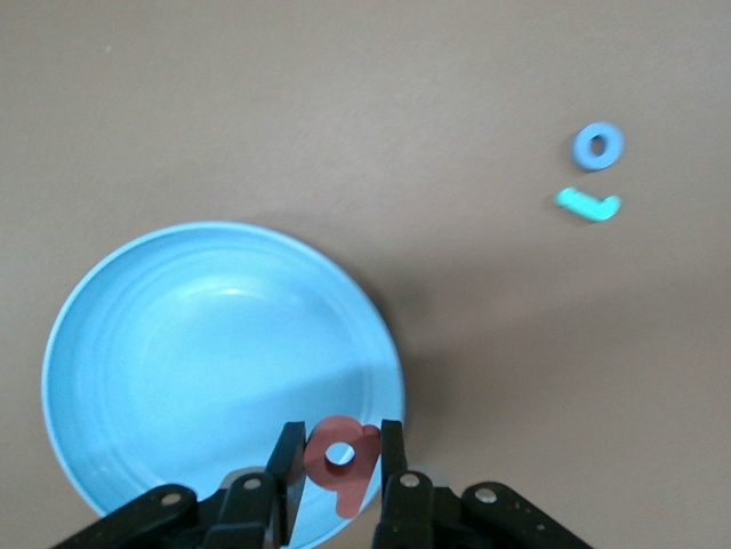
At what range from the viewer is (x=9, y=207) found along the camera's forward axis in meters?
0.252

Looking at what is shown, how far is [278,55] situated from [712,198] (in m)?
0.257

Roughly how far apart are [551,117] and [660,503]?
0.805 feet

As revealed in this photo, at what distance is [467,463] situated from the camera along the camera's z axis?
271 millimetres

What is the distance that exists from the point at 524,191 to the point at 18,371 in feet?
1.042

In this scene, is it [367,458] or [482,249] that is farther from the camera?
[482,249]

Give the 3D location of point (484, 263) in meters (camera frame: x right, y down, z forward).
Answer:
(0.067, -0.009, 0.255)

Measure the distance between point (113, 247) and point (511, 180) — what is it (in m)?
0.232

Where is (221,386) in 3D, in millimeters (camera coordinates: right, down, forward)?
(-87, 63, 261)

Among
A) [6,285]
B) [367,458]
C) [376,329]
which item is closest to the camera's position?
[367,458]

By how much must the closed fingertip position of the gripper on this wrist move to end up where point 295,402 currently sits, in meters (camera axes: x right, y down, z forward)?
(-0.033, 0.010, 0.097)

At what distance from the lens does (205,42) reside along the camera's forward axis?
240mm

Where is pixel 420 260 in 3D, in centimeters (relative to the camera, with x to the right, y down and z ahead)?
(3.0, -1.1, 25.5)

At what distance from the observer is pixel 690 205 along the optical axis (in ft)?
0.822

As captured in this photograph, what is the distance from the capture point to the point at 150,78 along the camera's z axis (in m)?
0.243

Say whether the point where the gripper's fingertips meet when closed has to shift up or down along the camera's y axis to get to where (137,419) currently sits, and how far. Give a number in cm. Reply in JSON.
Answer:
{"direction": "down", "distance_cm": 2.1}

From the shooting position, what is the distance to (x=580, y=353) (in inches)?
10.30

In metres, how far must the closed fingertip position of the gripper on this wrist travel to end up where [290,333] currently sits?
0.103

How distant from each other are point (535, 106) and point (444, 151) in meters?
0.055

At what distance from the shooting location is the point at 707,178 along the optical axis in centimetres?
24.9

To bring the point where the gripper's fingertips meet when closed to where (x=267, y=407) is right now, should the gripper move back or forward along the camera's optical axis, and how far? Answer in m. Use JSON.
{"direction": "forward", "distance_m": 0.098}

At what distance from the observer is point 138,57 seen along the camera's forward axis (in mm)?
241

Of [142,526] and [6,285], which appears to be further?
[6,285]

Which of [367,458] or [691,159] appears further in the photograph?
[691,159]

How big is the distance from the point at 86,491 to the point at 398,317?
20.1cm

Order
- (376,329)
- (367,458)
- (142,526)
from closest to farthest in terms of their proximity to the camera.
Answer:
(142,526) < (367,458) < (376,329)

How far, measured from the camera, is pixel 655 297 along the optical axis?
0.844 ft
